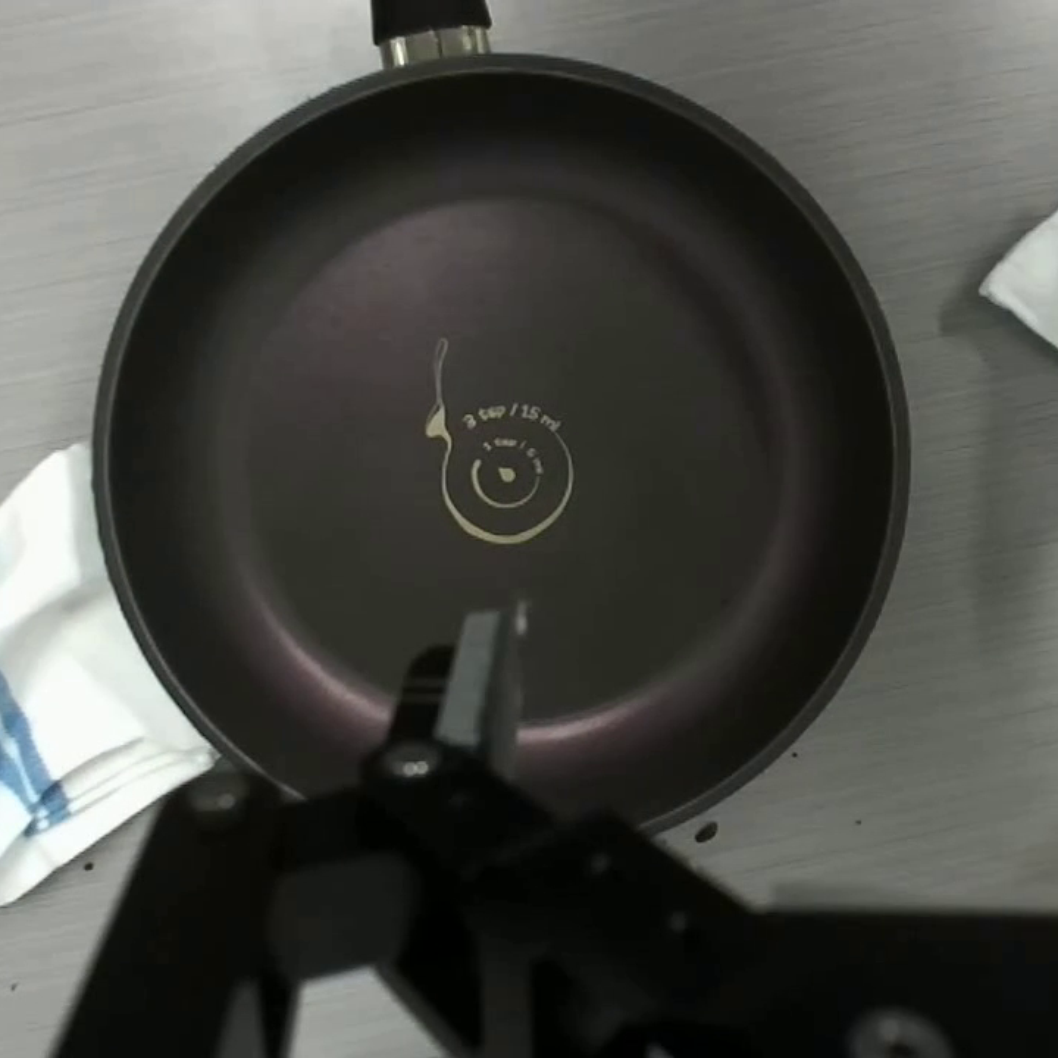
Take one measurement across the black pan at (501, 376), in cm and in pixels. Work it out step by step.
Actual size ≈ 31.7 cm
Edges: (99, 398), (905, 466)
Size in pixels = sqrt((905 - 99)^2 + (466 - 398)^2) = 809 px
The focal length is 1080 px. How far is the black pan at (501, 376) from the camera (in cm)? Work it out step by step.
Depth = focal length * actual size / size in pixels = 1080 * 31.7 / 809 = 42.3 cm
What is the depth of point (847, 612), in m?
0.440
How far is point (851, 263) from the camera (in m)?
0.414
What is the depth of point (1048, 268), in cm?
46.5
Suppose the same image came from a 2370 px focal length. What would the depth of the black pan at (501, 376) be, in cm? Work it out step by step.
Depth = focal length * actual size / size in pixels = 2370 * 31.7 / 809 = 92.9 cm
